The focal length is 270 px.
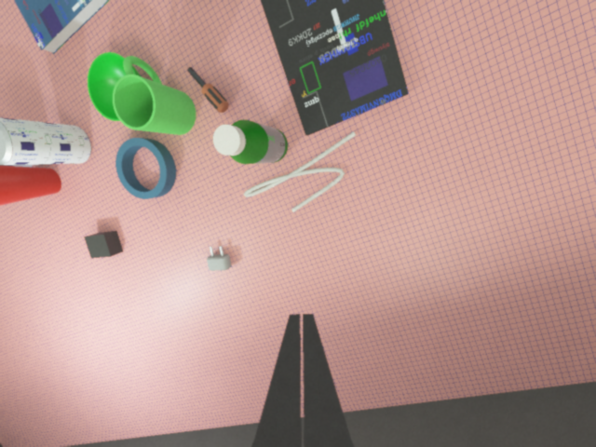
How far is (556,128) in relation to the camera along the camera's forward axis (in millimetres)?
314

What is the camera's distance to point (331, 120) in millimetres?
362

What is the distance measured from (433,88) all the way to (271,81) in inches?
8.52

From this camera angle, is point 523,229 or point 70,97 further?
point 70,97

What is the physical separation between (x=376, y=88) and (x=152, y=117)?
0.292 m

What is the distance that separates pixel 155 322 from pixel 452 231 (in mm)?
573

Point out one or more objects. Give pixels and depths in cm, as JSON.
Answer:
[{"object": "book", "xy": [335, 58], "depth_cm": 34.3}, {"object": "screwdriver", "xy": [210, 92], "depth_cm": 38.4}, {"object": "mug", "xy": [140, 103], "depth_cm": 39.1}, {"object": "bottle", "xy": [250, 142], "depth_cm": 28.9}, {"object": "bowl", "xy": [105, 82], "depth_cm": 42.8}, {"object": "plug", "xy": [218, 261], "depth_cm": 45.0}]

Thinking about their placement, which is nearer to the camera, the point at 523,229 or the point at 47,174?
the point at 523,229

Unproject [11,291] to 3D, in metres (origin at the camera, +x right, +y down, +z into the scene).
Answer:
(-0.693, 0.163, 0.642)

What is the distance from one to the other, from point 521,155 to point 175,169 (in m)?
0.500

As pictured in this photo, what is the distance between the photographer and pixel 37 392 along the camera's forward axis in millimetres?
718

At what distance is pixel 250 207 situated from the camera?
0.435 metres

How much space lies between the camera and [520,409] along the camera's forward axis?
0.374 meters

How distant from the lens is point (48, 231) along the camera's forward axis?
1.845 feet

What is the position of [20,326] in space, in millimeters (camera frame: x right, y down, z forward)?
(-696, 258, 666)

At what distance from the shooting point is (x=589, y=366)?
366 mm

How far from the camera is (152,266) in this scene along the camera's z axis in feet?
1.692

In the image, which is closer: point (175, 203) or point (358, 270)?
point (358, 270)
